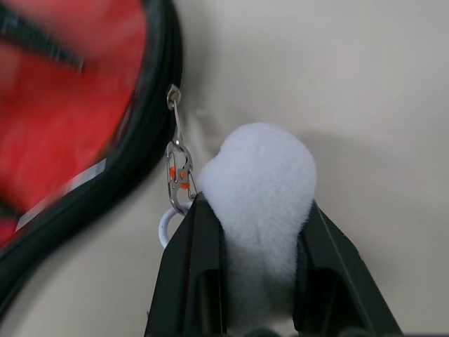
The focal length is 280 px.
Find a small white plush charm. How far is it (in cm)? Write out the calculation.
Pixel: (257, 184)
Opposite edges: (245, 125), (287, 317)
Apparent size = sqrt((287 - 245)**2 + (317 - 125)**2) = 197 px
Physical size ~ 5.0 cm
Depth = focal length * physical size / apparent size = 280 * 5.0 / 197 = 7.1 cm
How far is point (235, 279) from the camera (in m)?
0.065
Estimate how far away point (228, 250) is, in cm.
6.5
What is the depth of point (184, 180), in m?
0.108
